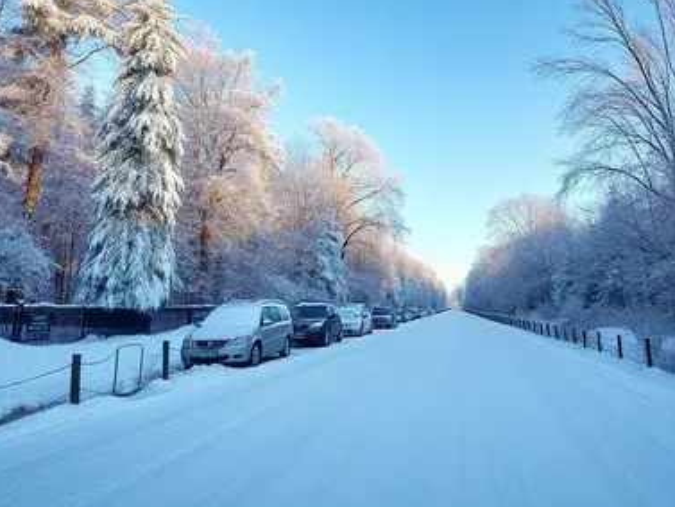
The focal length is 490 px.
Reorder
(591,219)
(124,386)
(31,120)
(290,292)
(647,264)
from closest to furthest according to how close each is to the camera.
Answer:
1. (124,386)
2. (31,120)
3. (647,264)
4. (290,292)
5. (591,219)

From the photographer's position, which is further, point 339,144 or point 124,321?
point 339,144

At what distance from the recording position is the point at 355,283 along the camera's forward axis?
5015 cm

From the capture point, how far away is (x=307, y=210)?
4149cm

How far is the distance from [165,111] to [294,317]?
33.1 ft

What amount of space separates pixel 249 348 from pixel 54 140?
12.3m

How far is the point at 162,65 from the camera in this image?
2042 centimetres

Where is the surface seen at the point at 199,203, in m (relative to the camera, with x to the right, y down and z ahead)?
(-7.01, -2.73, 26.94)

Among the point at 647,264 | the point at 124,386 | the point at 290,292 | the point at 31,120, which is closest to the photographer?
the point at 124,386

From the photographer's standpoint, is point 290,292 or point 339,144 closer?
point 290,292

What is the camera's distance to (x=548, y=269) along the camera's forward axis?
54137 millimetres

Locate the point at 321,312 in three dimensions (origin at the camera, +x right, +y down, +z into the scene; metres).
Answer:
(-0.54, 2.56, 22.37)

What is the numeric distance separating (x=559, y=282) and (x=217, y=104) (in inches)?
1536

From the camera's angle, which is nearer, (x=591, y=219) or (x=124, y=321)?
(x=124, y=321)

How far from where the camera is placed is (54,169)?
89.8 ft

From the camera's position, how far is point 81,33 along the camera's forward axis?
1893cm

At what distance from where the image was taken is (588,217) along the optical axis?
40.2m

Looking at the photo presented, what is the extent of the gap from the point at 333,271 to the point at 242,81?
56.6 feet

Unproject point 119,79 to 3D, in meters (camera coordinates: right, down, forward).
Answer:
(-8.72, -7.16, 21.00)

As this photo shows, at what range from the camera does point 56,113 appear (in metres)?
19.0

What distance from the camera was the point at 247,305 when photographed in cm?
1607

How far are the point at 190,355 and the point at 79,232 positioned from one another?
2346 centimetres

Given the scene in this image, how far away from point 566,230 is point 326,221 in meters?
28.2
